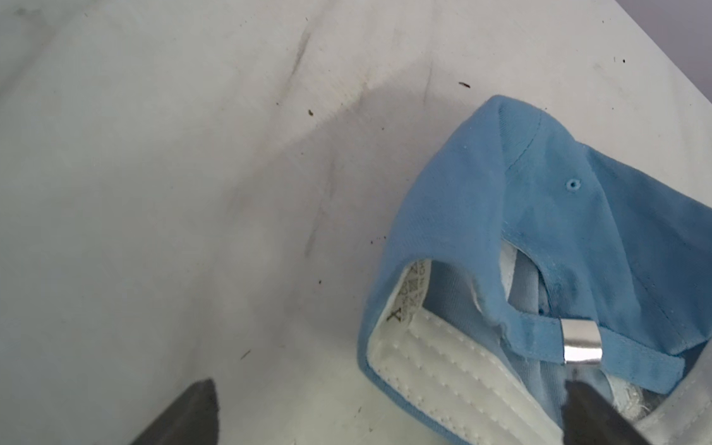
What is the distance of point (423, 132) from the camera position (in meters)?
0.218

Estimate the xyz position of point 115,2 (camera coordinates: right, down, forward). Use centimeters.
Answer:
(-10.2, -8.8, 18.1)

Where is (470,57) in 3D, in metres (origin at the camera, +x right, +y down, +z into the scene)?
(0.072, -0.097, 0.251)

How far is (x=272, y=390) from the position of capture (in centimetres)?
15.6

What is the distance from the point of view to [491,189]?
14.8 cm

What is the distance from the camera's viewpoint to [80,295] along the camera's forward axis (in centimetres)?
14.6

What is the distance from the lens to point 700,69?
396 mm

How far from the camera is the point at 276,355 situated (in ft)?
0.525

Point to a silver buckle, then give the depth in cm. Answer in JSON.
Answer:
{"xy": [580, 346], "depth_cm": 19.4}

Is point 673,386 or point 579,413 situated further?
point 673,386

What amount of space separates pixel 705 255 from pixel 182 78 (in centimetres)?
25.7

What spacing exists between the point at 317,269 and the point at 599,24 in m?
0.317

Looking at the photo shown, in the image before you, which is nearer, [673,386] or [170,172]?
[170,172]

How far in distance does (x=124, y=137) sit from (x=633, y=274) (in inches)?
9.72

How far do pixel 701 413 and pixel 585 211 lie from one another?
0.097 metres

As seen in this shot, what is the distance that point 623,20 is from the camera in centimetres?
34.3

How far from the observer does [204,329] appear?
6.09 inches

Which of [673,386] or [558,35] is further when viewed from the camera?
[558,35]
